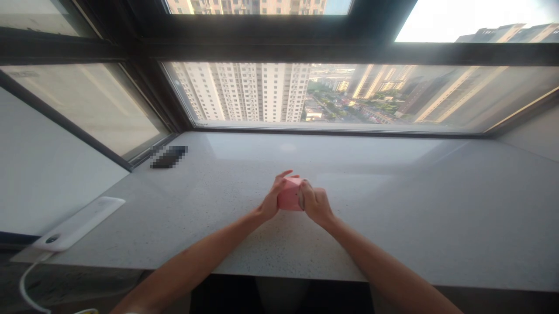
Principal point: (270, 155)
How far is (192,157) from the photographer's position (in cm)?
60.1

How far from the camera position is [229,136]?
76.0 centimetres

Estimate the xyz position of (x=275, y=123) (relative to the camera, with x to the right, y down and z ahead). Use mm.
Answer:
(31, -253, 812)

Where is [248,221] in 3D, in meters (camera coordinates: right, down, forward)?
(-0.050, 0.192, 0.297)

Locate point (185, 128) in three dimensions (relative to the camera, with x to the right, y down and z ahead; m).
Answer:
(-0.492, -0.203, 0.782)

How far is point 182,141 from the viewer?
70.5 cm

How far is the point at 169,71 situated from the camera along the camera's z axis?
1.908ft

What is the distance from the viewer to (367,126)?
0.84 meters

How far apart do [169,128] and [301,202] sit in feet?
2.73

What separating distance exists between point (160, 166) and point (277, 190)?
20.85 inches

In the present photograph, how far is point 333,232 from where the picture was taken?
0.944 feet

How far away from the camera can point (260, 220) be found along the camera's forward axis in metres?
0.31

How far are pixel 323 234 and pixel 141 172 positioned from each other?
69.1cm

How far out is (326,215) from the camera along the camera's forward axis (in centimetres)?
28.8

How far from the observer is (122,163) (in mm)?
494
